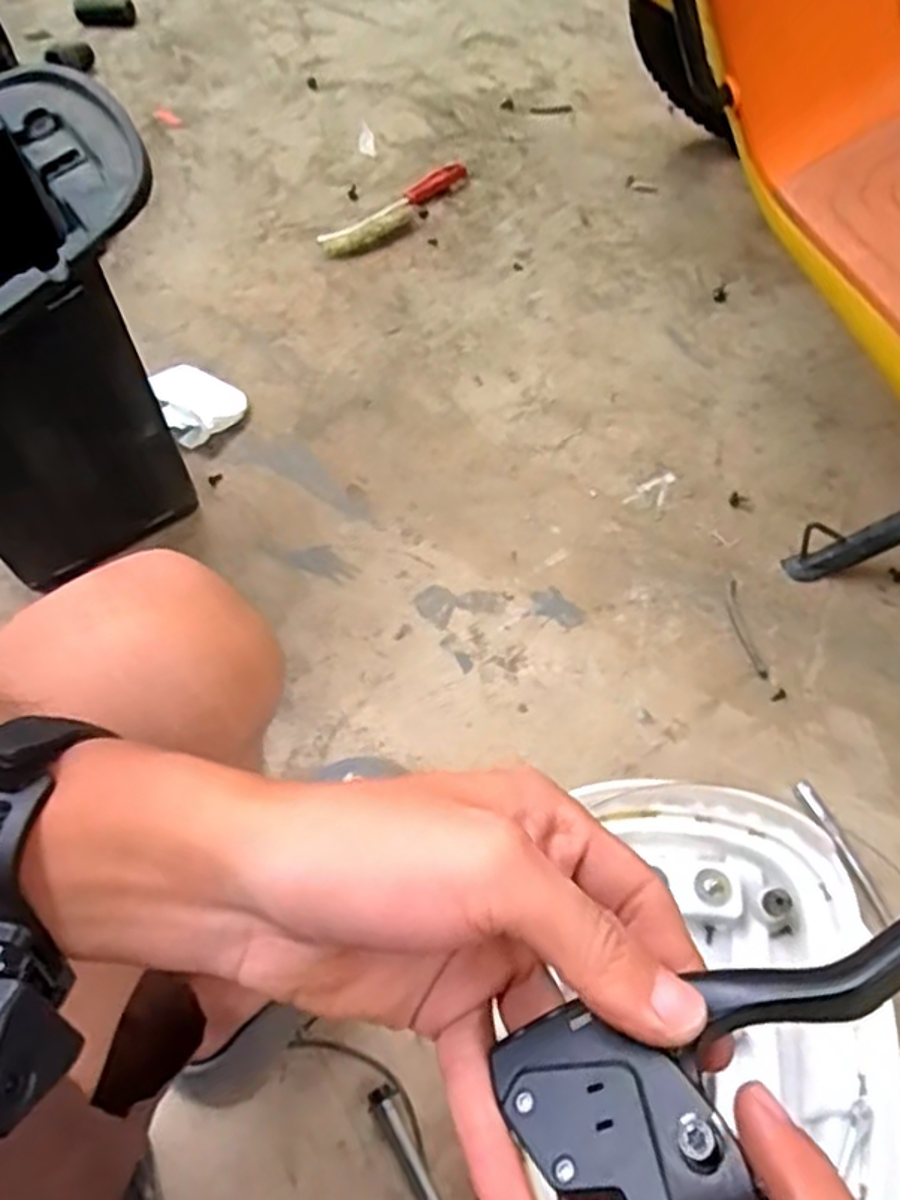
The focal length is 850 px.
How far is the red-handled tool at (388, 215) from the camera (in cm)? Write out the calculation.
Edges: (325, 254), (467, 171)
Physical size parallel to the image plane: about 21.7 cm
Apparent size = sqrt((467 - 325)^2 + (254 - 171)^2) = 164 px
Depth = focal length * physical size / apparent size = 850 * 21.7 / 164 = 112.5 cm
